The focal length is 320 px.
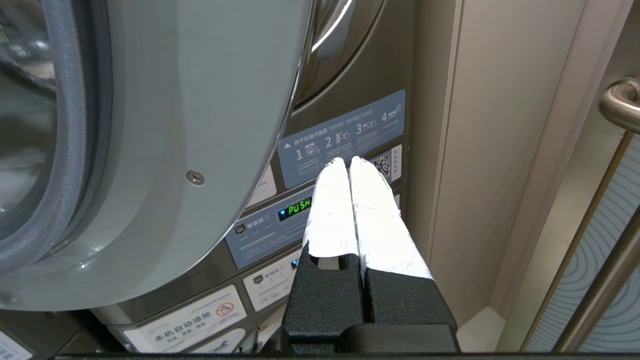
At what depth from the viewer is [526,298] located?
0.56m

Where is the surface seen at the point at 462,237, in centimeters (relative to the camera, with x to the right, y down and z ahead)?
(47.5, 19.2, 109.8)

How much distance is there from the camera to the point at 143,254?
18.4 centimetres

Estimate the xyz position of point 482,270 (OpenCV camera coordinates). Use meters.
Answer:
(0.667, 0.371, 1.344)

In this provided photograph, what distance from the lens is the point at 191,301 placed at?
576 millimetres

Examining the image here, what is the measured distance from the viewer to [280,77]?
0.367 ft

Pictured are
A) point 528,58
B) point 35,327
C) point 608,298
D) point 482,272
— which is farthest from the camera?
point 482,272

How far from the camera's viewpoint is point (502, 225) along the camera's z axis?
4.050 feet

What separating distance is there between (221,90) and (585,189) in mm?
463

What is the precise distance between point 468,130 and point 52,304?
82.2 cm

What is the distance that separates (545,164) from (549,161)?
0.02 m

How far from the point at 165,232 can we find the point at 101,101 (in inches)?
2.99

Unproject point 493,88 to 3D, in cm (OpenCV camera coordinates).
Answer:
(40.5, -21.6, 76.7)

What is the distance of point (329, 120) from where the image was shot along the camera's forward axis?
1.847 ft

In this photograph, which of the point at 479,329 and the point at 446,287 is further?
the point at 479,329

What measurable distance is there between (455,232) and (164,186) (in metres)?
1.05

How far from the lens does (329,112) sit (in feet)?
1.83

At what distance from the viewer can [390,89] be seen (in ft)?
2.02

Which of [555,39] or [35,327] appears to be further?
[555,39]

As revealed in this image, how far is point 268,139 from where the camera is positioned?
0.415 ft

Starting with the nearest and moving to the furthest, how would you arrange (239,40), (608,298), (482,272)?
(239,40), (608,298), (482,272)

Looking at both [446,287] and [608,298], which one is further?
[446,287]

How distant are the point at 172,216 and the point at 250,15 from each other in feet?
0.34
